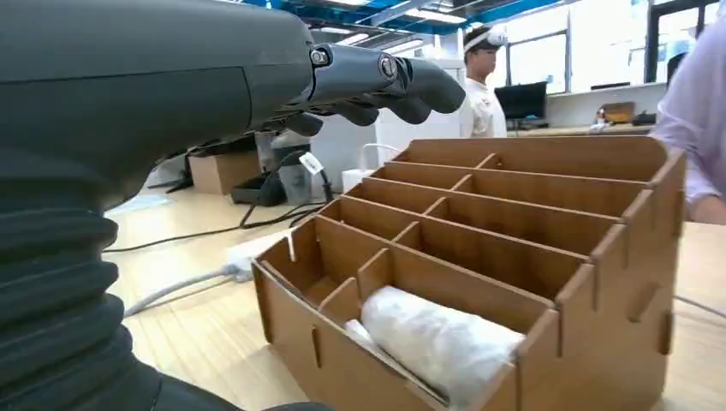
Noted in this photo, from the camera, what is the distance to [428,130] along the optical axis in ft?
2.09
